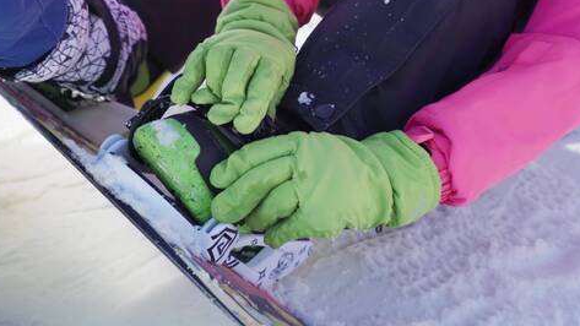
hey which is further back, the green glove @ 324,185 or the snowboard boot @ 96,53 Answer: snowboard boot
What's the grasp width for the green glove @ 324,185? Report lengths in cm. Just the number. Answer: 10.6
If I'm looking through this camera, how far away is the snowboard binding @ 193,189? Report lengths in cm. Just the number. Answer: 101.8
